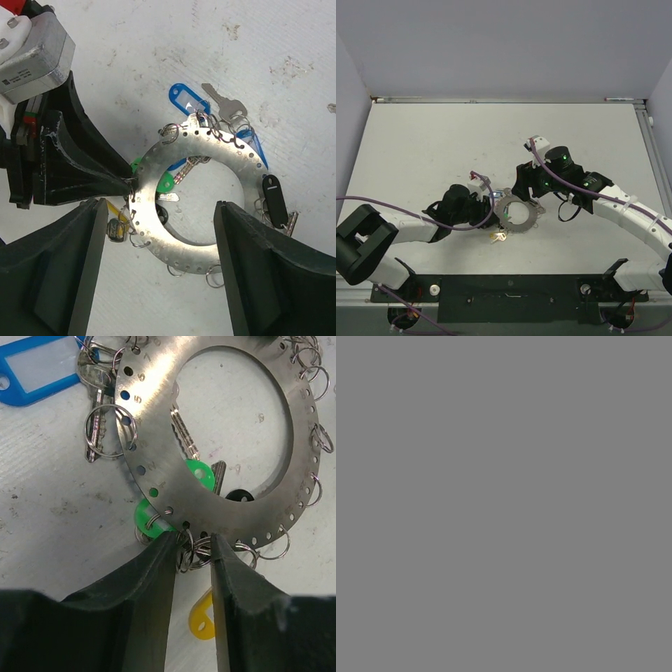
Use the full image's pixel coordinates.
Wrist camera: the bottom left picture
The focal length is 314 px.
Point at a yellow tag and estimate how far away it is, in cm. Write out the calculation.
Location: (203, 618)
Edge pixels: (199, 598), (203, 639)
Span in the image = √((203 - 199)² + (639 - 598)²) = 41 px
Actual span ≈ 2.3 cm
Depth = focal length · actual span / span in the image = 314 · 2.3 / 41 = 17.6 cm
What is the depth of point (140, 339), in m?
0.145
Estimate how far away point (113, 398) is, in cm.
13.9
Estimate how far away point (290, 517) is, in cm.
19.2
